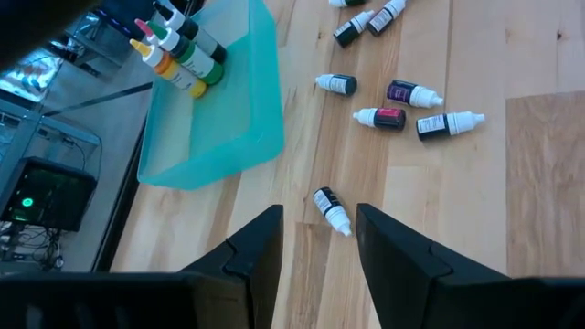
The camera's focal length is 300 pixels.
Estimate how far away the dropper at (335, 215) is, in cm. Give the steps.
Physical span ≈ 4.7 cm
Endpoints: (318, 190), (349, 234)
Span in the image = √((349 - 318)² + (234 - 190)²) = 54 px
Depth = focal length · physical span / span in the image = 300 · 4.7 / 54 = 26.1 cm
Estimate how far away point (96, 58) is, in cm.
324.9
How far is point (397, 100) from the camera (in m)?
0.268
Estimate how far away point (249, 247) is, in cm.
7.1
